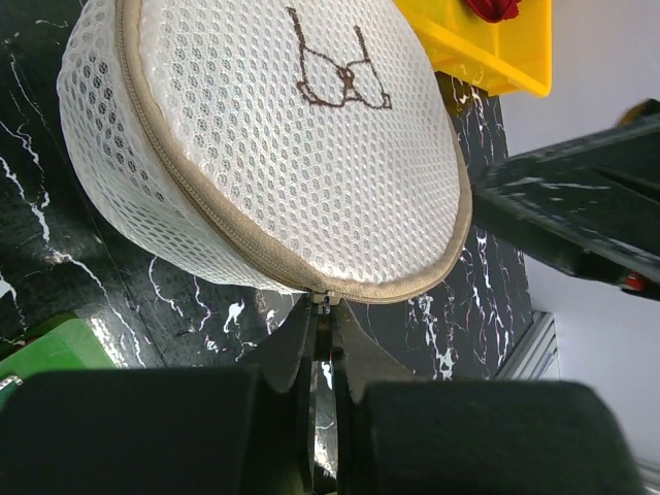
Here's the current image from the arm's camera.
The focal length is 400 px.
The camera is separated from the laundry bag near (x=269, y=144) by 12.3 centimetres.
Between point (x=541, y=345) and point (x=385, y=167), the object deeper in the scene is point (x=541, y=345).
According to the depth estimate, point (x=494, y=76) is 43.2 centimetres from the camera.
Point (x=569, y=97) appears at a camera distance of 54.3 centimetres.
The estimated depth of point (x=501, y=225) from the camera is 21.8 centimetres.
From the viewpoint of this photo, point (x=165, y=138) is 10.1 centimetres away.
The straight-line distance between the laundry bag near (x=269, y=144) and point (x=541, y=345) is 70.1 centimetres.
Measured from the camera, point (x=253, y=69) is 12.5 centimetres away.
